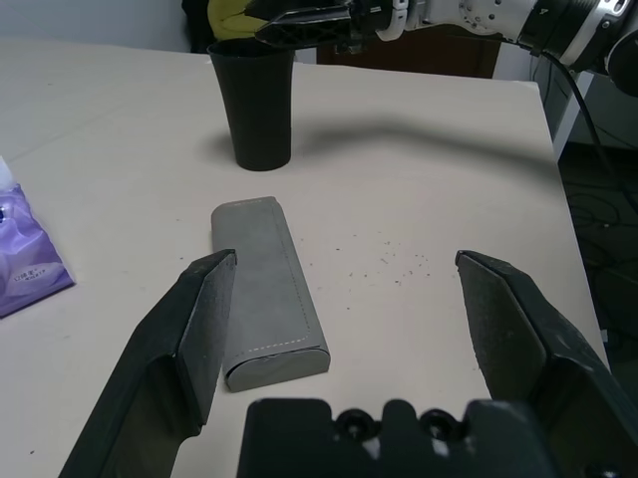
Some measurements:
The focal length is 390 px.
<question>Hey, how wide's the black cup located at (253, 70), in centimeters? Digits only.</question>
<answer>6.4</answer>
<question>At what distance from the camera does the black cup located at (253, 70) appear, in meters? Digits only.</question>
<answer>0.338</answer>
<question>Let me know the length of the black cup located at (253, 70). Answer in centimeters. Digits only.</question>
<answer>13.2</answer>
